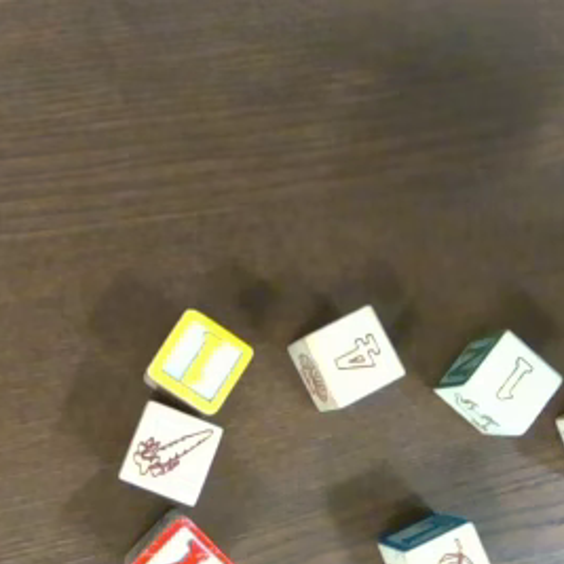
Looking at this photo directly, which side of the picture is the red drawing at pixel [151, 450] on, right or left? left
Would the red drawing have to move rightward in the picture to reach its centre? yes
